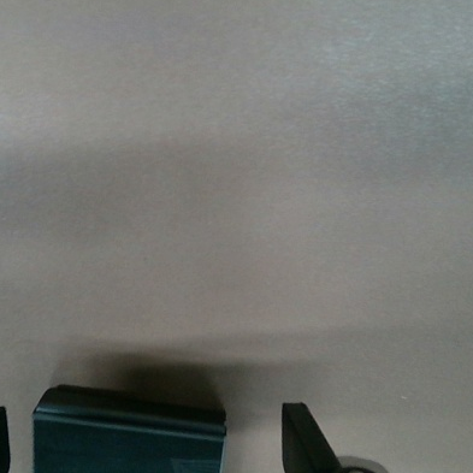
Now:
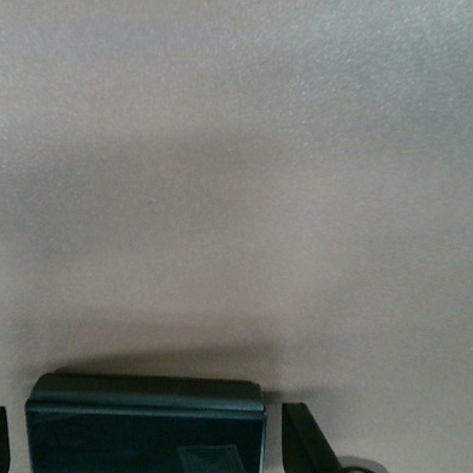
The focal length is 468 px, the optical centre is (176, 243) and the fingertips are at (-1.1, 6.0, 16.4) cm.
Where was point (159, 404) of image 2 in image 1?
[141, 422]
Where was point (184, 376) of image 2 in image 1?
[166, 399]
